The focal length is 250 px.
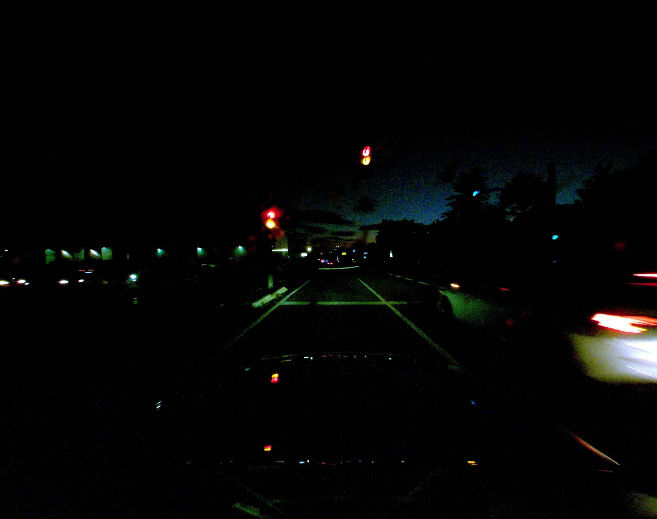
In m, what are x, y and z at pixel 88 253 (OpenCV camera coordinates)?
(-77.51, -1.38, 77.99)

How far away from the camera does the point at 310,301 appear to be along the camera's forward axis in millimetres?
8646

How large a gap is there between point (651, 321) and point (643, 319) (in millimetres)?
71

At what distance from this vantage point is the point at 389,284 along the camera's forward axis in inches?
557

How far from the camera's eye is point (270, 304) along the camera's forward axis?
817 centimetres

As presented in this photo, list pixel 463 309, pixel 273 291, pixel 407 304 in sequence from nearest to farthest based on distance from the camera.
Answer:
pixel 463 309 < pixel 407 304 < pixel 273 291

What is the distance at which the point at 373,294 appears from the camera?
1009 centimetres

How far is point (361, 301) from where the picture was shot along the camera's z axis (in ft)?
28.5

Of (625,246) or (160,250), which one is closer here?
(625,246)

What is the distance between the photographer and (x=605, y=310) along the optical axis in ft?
8.22

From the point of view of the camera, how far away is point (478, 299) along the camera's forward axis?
437 cm

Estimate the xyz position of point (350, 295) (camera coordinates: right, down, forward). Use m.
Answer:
(0.72, 1.50, 9.90)

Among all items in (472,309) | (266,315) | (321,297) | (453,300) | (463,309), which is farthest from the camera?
(321,297)

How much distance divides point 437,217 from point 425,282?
24336 mm

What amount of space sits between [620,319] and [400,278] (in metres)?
16.2

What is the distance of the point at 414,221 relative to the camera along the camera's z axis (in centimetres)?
6527

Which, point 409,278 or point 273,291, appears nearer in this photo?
point 273,291

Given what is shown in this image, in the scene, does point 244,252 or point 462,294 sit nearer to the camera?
point 462,294

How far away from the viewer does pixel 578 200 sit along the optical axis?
1862 centimetres

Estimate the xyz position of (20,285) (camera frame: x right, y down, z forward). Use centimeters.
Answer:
(-2874, 254, 2261)

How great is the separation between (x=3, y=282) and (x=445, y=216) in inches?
1876

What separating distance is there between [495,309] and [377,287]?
8917mm

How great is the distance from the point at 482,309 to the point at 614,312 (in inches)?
71.3
